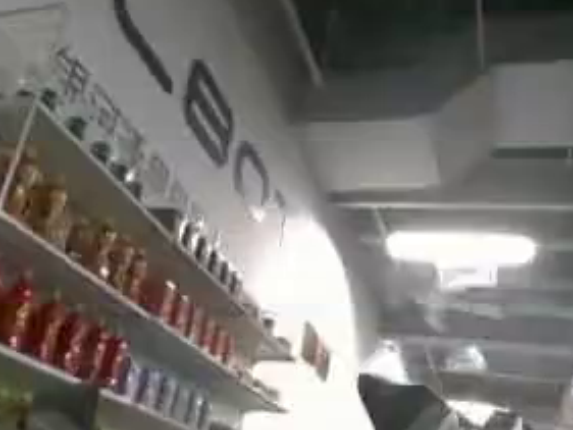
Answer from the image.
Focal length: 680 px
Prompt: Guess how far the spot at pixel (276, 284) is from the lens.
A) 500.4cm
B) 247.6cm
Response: A)

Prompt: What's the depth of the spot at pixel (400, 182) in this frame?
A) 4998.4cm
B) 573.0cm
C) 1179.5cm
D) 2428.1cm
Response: B)

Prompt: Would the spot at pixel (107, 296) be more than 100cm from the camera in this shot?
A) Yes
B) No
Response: A)

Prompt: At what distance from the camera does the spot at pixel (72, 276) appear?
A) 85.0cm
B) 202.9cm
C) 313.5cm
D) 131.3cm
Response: B)

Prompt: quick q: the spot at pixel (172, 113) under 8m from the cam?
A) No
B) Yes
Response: B)

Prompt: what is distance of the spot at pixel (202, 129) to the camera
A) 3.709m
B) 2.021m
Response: A)

